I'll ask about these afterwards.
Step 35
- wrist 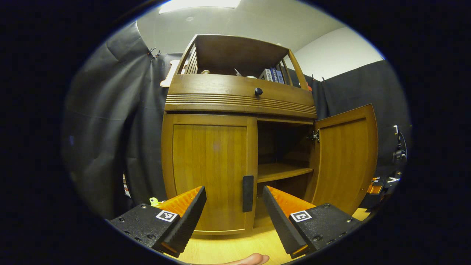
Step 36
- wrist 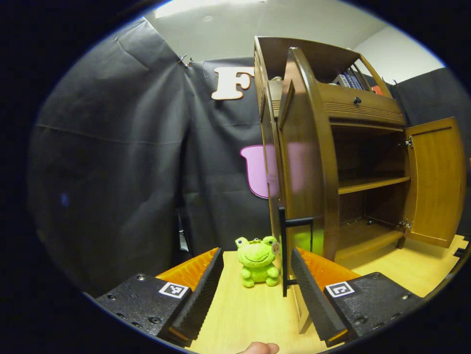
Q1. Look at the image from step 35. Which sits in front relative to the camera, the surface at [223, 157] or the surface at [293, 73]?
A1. The surface at [223, 157].

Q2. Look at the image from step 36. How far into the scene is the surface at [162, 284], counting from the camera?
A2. 7 centimetres.

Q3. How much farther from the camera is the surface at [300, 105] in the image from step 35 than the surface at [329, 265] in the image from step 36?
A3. 29 centimetres.

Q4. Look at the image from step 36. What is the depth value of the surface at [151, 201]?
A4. 44 centimetres.

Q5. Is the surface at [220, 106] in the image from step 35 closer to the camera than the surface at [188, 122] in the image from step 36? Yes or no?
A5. Yes.

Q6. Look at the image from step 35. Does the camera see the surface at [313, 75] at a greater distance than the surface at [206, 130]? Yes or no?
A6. Yes.

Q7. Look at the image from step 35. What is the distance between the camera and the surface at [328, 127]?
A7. 33 centimetres.

